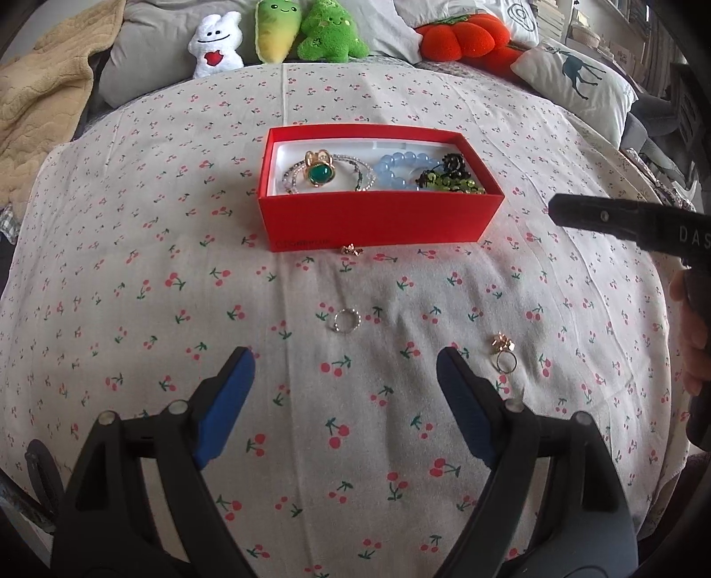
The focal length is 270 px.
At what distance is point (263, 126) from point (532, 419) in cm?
37.3

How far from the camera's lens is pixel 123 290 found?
16.6cm

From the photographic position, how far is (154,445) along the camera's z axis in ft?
0.164

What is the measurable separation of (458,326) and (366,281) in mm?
71

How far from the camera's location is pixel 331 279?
0.189 metres

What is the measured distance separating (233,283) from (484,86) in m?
0.598

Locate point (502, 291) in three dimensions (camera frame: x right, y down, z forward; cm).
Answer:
(12.2, 0.9, 18.4)

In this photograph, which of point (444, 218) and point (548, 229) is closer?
point (444, 218)

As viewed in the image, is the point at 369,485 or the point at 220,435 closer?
the point at 220,435

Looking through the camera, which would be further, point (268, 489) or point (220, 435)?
point (268, 489)

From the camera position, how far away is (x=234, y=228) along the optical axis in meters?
0.206

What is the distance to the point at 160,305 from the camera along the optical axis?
16.3 centimetres

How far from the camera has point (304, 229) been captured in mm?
186

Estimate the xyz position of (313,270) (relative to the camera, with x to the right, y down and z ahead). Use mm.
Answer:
(-21, -7, 192)

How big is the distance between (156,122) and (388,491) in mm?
501

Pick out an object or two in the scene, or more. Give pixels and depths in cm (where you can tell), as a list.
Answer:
- deer-print pillow (578, 76)
- thin silver ring (347, 321)
- gold flower ring (503, 354)
- green-stone ring (319, 171)
- red box (378, 222): 18.8 cm
- small gold earring (352, 250): 20.4 cm

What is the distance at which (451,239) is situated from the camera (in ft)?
0.698

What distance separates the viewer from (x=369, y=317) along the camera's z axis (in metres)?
0.174
